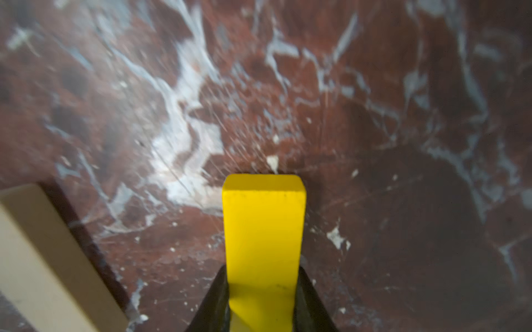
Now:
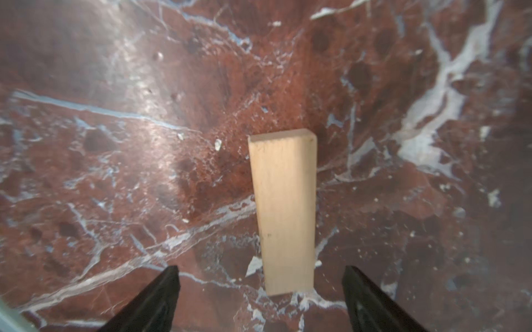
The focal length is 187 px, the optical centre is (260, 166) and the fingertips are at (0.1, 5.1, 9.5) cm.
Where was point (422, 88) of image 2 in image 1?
[154, 124]
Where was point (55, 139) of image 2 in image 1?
out of view
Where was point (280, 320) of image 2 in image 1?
out of view
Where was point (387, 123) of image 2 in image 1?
[133, 167]
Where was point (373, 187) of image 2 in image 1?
[160, 236]
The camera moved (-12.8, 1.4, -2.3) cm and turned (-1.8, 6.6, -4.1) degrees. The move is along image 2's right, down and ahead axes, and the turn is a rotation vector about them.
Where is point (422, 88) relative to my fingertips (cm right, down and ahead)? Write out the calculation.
In image 1: (154, 124)
Lens distortion: small
Corrected for the turn = (154, 124) rotated by (1.8, -6.6, 4.1) degrees = (126, 105)
Disparity in x = 126 - 422 = -296 px
Pixels from centre = 126 - 260 = -134 px
Depth = (focal length × move right - pixels from centre × move ahead) / disparity = (187 × (-12.8) - (-134) × (-2.3)) / (-296) = (-2393.6 - 308.2) / (-296) = -2701.8 / (-296) = 9.1 cm
Right of the camera ≈ 7.9 cm
Down from the camera ≈ -3.6 cm
From the fingertips = (right, down, depth) - fingertips = (7.9, -3.6, 9.1) - (0.1, 5.1, 9.5) = (7.8, -8.7, -0.4) cm
Would the fingertips close on that exact spot? no
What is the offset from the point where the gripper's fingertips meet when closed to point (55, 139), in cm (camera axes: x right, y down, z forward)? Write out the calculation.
In image 1: out of view, so can't triangulate
Depth ≈ 8.2 cm
Right of the camera = (x - centre x) × depth / focal length = (55 - 260) × 8.2 / 187 = -9.0 cm
Down from the camera = (y - centre y) × depth / focal length = (139 - 166) × 8.2 / 187 = -1.2 cm
From the fingertips = (right, down, depth) - fingertips = (-9.0, -1.2, 8.2) - (0.1, 5.1, 9.5) = (-9.1, -6.3, -1.3) cm
Would the fingertips close on that exact spot? no
